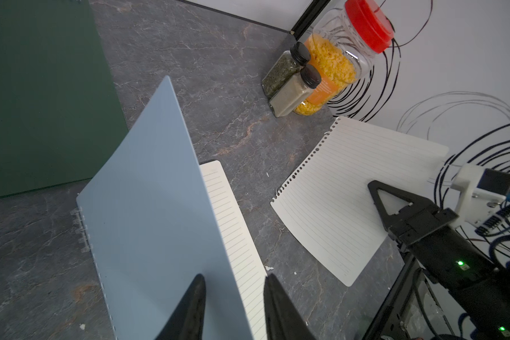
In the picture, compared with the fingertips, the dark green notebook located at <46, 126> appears higher.
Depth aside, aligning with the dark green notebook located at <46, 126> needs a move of 21.5 centimetres to the left and 3.4 centimetres up.
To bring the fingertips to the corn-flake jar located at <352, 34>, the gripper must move 20.4 centimetres to the right, 13.9 centimetres up and 33.8 centimetres forward.
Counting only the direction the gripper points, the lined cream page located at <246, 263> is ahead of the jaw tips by 13.1 centimetres.
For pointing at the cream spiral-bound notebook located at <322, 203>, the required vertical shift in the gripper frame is down.
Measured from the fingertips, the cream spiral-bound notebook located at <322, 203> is 31.0 centimetres away.
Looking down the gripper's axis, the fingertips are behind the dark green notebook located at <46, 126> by 15.1 centimetres.
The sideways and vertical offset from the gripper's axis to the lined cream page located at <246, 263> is 1.5 centimetres to the right and 15.3 centimetres down.
